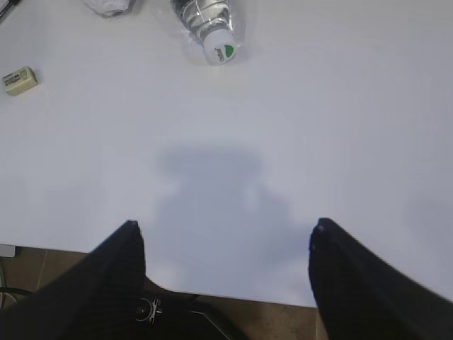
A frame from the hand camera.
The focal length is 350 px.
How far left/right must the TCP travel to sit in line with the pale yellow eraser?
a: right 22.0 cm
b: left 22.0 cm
b

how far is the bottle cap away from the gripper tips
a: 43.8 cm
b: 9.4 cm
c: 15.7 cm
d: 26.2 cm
d

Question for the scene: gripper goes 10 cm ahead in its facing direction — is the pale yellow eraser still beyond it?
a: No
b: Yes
b

